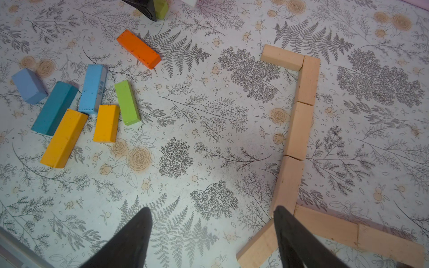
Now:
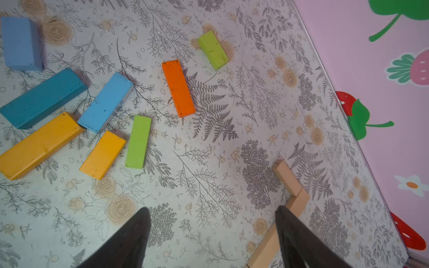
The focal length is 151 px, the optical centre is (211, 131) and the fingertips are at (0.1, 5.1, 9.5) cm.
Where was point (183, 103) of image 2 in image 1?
[146, 54]
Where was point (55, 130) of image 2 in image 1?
[67, 123]
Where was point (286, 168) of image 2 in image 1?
[278, 50]
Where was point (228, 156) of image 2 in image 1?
[210, 74]
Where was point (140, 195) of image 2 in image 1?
[149, 142]
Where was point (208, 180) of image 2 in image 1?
[201, 102]
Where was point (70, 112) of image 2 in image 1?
[74, 110]
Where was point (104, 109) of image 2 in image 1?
[91, 92]
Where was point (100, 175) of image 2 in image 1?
[109, 137]
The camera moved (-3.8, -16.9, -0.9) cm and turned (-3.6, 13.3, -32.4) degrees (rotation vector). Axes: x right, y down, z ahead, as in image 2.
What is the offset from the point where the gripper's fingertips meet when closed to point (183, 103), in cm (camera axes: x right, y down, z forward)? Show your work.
Match in image 1: (146, 54)
Lens distortion: small
With the camera's turn undone = (146, 54) rotated by (3.6, -13.3, 32.4) degrees = (163, -4)
Shift in y = -4 − 103 = -107 px
Pixels from centre = -4 − 131 = -135 px
Depth = (focal length × move down − pixels from centre × move ahead) / shift = (151 × (-16.9) − (-135) × (-0.9)) / (-107) = (-2551.9 − 121.5) / (-107) = -2673.4 / (-107) = 25.0 cm
Right of the camera ≈ -4.6 cm
Down from the camera ≈ -4.4 cm
From the fingertips = (right, down, depth) − fingertips = (-4.6, -4.4, 25.0) − (0.1, 5.1, 9.5) = (-4.7, -9.5, 15.5) cm
If I closed now, would that point be between the fingertips? no
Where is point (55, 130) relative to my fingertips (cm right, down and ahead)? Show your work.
Match in image 1: (67, 123)
Lens distortion: small
With the camera's turn undone = (67, 123) rotated by (3.6, -13.3, 32.4) degrees = (19, -4)
Shift in y = -4 − 130 = -134 px
Pixels from centre = -4 − 131 = -135 px
Depth = (focal length × move down − pixels from centre × move ahead) / shift = (151 × (-16.9) − (-135) × (-0.9)) / (-134) = (-2551.9 − 121.5) / (-134) = -2673.4 / (-134) = 20.0 cm
Right of the camera = (x − centre x) × depth / focal length = (55 − 211) × 20.0 / 151 = -20.7 cm
Down from the camera = (y − centre y) × depth / focal length = (130 − 131) × 20.0 / 151 = -0.1 cm
From the fingertips = (right, down, depth) − fingertips = (-20.7, -0.1, 20.0) − (0.1, 5.1, 9.5) = (-20.8, -5.2, 10.5) cm
If I closed now, would that point be between the fingertips? no
